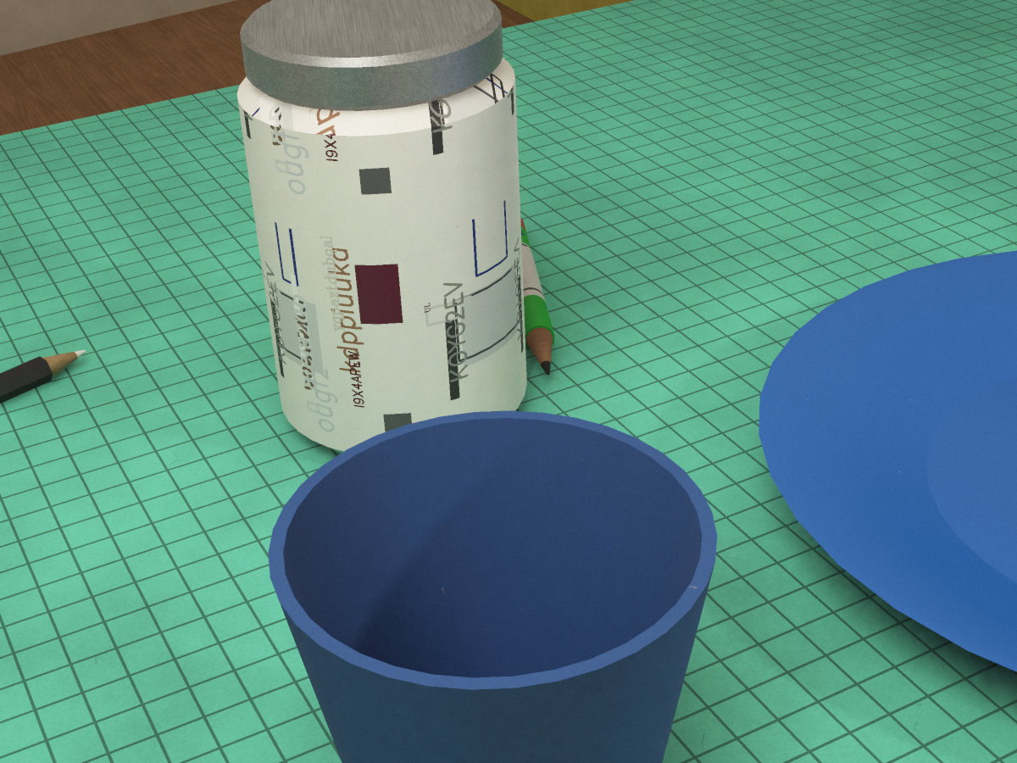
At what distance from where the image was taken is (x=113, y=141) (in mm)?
695

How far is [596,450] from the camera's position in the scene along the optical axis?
330 millimetres

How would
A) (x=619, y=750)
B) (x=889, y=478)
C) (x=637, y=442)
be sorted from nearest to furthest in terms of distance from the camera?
1. (x=619, y=750)
2. (x=637, y=442)
3. (x=889, y=478)

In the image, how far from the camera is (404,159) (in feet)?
1.327

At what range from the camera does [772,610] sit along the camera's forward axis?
397 mm

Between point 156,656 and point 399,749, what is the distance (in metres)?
0.133

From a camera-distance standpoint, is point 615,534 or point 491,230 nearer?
point 615,534

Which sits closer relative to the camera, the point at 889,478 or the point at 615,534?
the point at 615,534

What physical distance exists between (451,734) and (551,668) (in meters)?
0.088

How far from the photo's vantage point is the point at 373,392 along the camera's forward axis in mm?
443

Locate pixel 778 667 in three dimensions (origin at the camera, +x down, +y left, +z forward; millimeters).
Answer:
(73, -69, 378)

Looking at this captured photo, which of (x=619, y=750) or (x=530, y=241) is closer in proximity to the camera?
(x=619, y=750)

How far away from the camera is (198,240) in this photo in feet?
1.975

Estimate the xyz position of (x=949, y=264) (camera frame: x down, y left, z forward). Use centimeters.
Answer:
(-4.1, -15.2, 51.2)

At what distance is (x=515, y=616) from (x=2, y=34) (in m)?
2.903

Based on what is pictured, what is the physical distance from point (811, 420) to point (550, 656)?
13.0cm

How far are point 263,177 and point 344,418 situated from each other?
7.7cm

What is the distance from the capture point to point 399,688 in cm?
26.5

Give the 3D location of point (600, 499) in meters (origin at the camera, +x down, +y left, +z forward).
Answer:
(0.027, -0.021, 0.333)

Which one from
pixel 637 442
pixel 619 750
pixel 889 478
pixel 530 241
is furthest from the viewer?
pixel 530 241

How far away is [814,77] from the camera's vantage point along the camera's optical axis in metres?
0.730

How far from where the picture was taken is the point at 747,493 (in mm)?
442

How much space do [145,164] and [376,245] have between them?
290 millimetres
